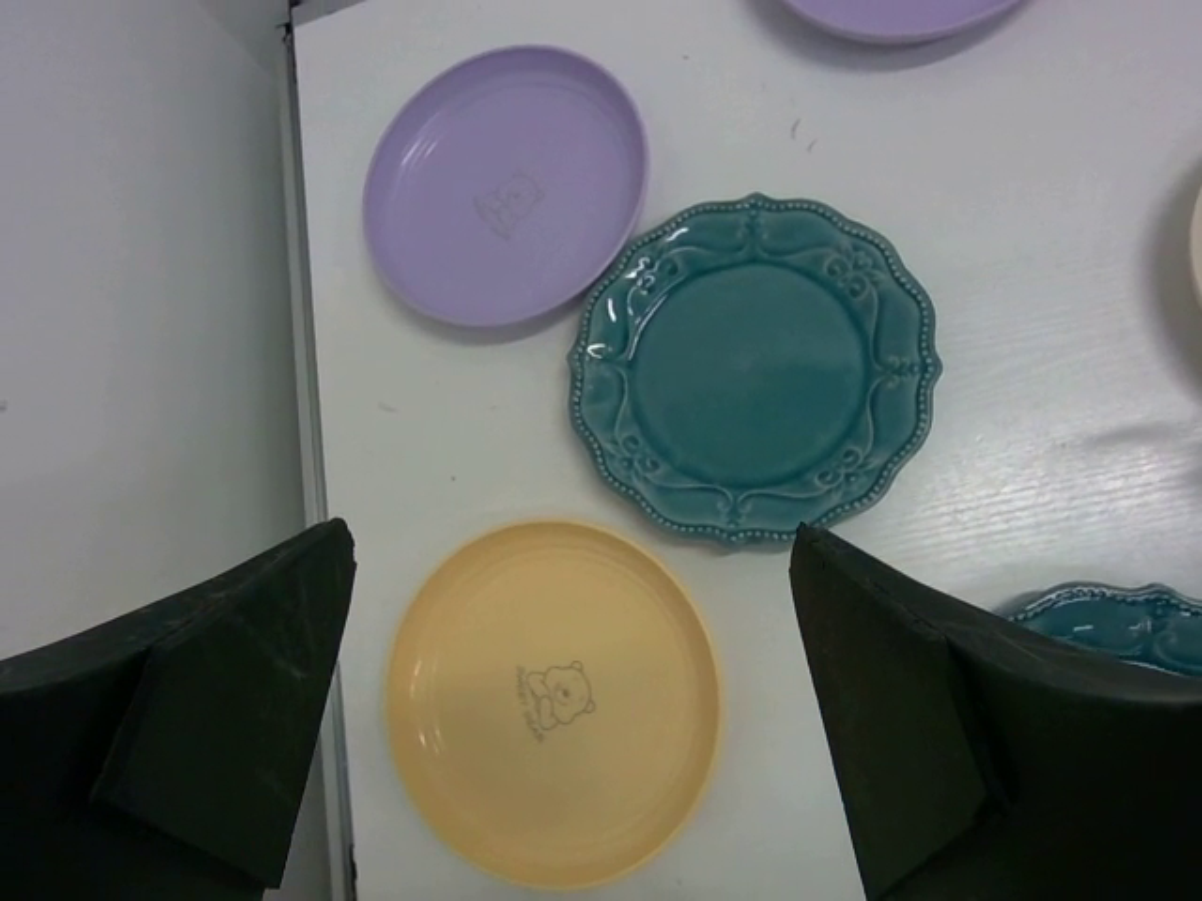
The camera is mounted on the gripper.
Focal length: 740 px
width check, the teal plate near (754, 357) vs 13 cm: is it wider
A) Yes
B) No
A
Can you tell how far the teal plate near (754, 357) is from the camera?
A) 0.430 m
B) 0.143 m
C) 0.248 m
A
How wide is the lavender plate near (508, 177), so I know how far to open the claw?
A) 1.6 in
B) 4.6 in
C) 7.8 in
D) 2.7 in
C
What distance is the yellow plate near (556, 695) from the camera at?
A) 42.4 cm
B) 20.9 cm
A
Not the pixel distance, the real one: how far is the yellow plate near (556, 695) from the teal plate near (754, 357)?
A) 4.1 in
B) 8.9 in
B
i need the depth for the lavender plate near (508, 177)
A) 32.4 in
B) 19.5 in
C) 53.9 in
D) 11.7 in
B
